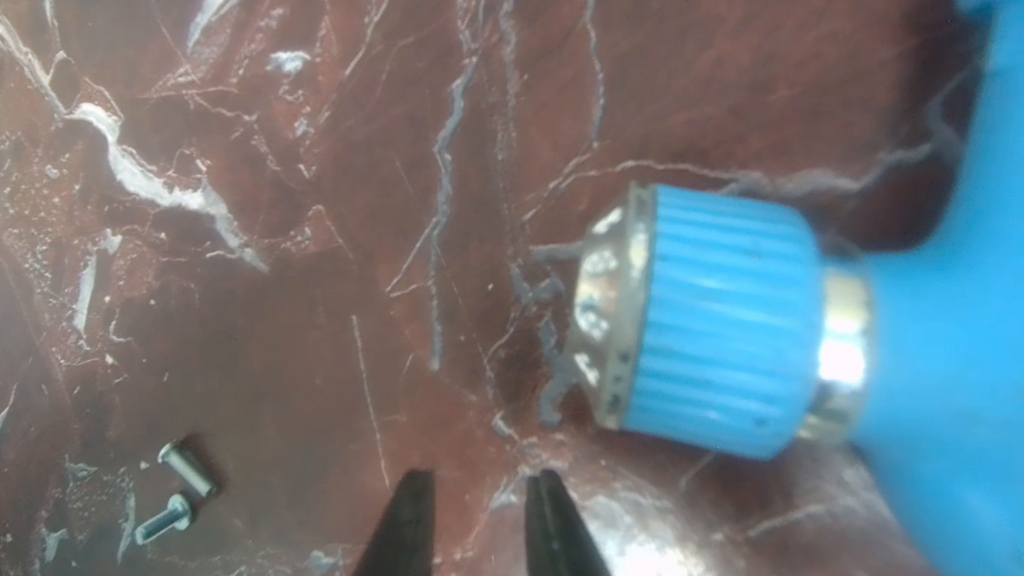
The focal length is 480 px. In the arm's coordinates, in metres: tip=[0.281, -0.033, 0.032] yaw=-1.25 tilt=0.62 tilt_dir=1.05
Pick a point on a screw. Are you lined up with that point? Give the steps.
Screw: pixel (177, 459)
Going straight down, the gripper lands at: (522, 443)
Gap right in the picture ≈ -0.125 m
Gap up in the picture ≈ -0.029 m
Picture right, in the arm's axes = (cos(yaw), sin(yaw)) = (cos(-1.25), sin(-1.25)) = (0.315, -0.949)
Picture up, in the arm's axes = (-sin(yaw), cos(yaw)) = (0.949, 0.315)
Move = gap right · picture right + gap up · picture up = -0.125 · (0.315, -0.949) + (-0.029) · (0.949, 0.315) = (-0.067, 0.109) m
New position = tip + move = (0.281, -0.033) + (-0.067, 0.109) = (0.214, 0.076) m
Distance to move = √((-0.067)² + 0.109²) = 0.128 m
Lined up (within 0.02 m)? 0.128 ≥ 0.02, so no
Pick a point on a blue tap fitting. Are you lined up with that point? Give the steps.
Blue tap fitting: pixel (960, 355)
Going straight down, the gripper lands at: (522, 443)
Gap right in the picture ≈ 0.069 m
Gap up in the picture ≈ 0.036 m
Picture right, in the arm's axes = (cos(yaw), sin(yaw)) = (cos(-1.25), sin(-1.25)) = (0.315, -0.949)
Picture up, in the arm's axes = (-sin(yaw), cos(yaw)) = (0.949, 0.315)
Move = gap right · picture right + gap up · picture up = 0.069 · (0.315, -0.949) + 0.036 · (0.949, 0.315) = (0.056, -0.054) m
New position = tip + move = (0.281, -0.033) + (0.056, -0.054) = (0.337, -0.087) m
Distance to move = √(0.056² + (-0.054)²) = 0.078 m
Lined up (within 0.02 m)? 0.078 ≥ 0.02, so no
